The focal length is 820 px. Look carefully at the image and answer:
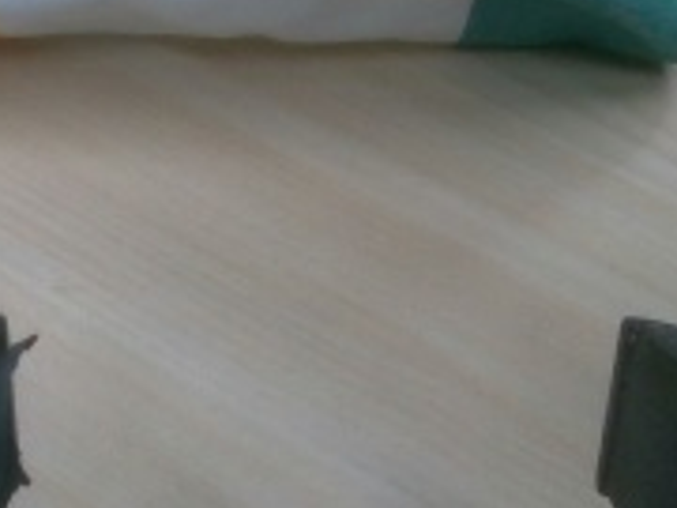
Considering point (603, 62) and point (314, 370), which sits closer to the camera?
point (314, 370)

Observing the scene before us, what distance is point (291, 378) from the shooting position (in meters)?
0.14

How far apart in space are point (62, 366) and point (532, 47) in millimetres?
120

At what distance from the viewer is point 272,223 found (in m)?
0.16

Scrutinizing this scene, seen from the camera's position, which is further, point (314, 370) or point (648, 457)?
point (314, 370)

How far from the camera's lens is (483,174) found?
16.9cm

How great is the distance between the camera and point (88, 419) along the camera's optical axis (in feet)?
0.43

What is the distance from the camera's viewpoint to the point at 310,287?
150 millimetres

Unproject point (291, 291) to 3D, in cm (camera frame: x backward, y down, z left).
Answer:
(-15.0, 0.7, 0.9)

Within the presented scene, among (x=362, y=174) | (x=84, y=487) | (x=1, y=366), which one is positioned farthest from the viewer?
(x=362, y=174)

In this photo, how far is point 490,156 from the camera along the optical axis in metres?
0.17

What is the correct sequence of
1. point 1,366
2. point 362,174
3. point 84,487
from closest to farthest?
1. point 1,366
2. point 84,487
3. point 362,174

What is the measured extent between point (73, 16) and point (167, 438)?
9.2 cm

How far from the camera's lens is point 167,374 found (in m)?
0.14

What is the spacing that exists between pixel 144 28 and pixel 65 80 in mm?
20

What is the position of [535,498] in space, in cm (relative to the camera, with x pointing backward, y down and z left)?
(-13.7, 4.0, -3.2)

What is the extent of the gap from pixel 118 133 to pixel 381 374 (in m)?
0.07

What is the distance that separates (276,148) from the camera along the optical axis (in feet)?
0.54

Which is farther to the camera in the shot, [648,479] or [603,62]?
[603,62]

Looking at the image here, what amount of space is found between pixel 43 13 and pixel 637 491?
0.14 meters

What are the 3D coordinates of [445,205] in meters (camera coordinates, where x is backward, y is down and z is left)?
(-0.164, -0.009, -0.020)

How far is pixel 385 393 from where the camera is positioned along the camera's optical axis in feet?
0.47

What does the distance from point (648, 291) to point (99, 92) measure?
0.376 feet
